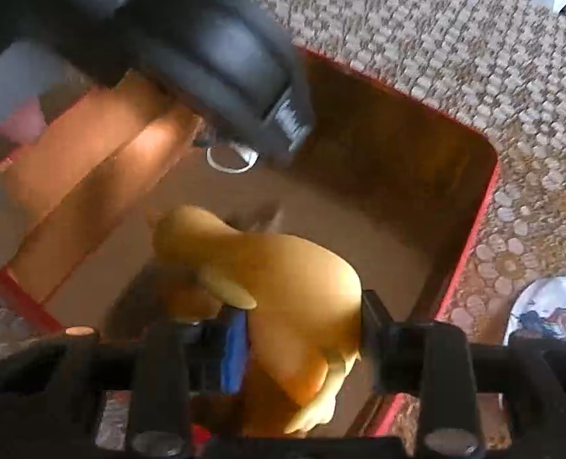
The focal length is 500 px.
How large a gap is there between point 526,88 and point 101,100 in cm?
31.9

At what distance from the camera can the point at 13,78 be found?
0.100 meters

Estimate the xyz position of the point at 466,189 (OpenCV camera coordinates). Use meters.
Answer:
(0.094, -0.020, 0.243)

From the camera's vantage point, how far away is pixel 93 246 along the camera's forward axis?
25.0 cm

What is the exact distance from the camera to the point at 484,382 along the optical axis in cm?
8.6

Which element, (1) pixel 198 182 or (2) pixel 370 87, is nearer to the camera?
(2) pixel 370 87

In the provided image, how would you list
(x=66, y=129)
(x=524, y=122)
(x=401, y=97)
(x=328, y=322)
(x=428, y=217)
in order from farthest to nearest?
(x=524, y=122) → (x=428, y=217) → (x=401, y=97) → (x=66, y=129) → (x=328, y=322)

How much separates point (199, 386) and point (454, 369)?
4.8 cm

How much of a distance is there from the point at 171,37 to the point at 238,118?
0.020m

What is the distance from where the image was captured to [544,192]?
29.4cm

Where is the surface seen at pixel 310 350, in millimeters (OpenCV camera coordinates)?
(7, 30, 121)

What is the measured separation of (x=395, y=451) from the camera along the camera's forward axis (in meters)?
0.059

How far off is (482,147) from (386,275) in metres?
0.081

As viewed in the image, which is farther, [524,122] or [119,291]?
[524,122]

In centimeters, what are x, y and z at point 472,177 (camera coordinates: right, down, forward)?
(9.4, -2.5, 23.5)

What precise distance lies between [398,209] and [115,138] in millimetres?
160

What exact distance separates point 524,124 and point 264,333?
294 millimetres

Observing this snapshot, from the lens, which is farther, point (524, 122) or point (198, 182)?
point (524, 122)

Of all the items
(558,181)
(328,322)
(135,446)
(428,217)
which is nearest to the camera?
(135,446)

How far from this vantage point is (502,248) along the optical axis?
0.266 m

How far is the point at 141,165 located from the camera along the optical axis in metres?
0.275

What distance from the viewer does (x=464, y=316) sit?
0.786 feet

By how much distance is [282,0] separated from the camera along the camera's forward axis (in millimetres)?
388
